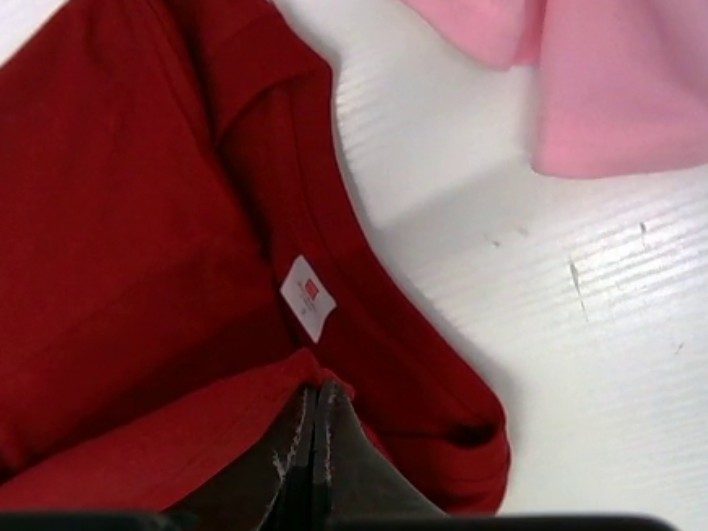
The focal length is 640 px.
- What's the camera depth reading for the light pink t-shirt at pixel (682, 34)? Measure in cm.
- 17.5 centimeters.
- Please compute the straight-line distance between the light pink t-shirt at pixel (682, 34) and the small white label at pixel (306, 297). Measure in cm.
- 14.3 centimeters.
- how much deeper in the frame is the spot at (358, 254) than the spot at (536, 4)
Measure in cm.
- 4.3 centimeters.
